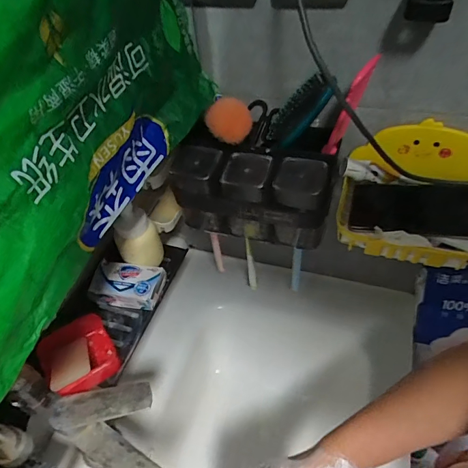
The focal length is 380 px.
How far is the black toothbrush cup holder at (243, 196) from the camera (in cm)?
54.3
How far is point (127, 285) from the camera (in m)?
0.553
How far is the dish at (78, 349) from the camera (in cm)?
50.0
